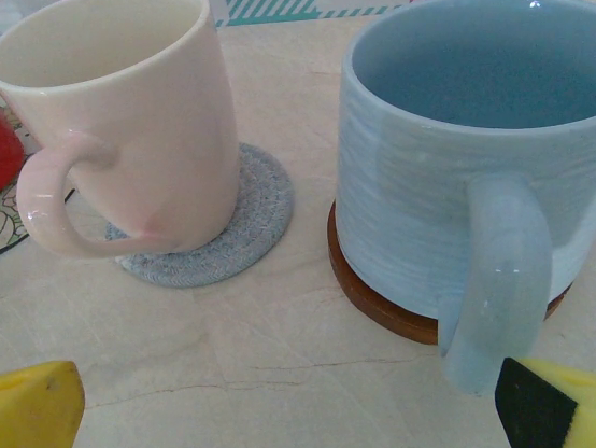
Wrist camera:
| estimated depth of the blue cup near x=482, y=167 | 11.2 cm. |
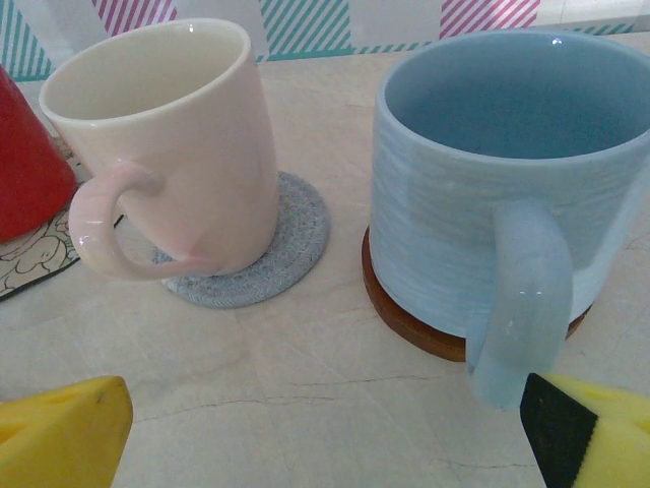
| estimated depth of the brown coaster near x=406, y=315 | 17.5 cm. |
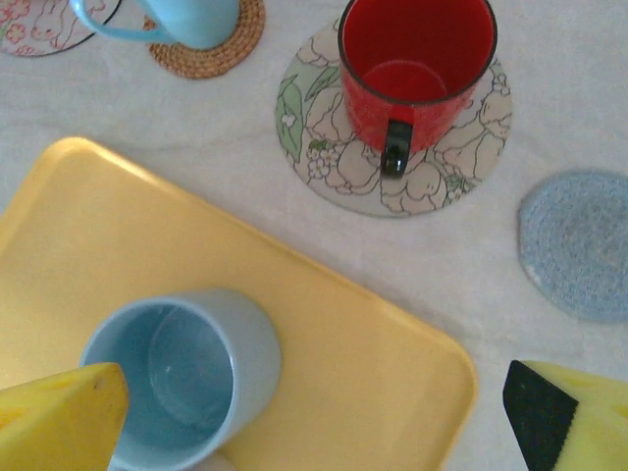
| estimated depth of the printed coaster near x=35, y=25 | 35.2 cm. |
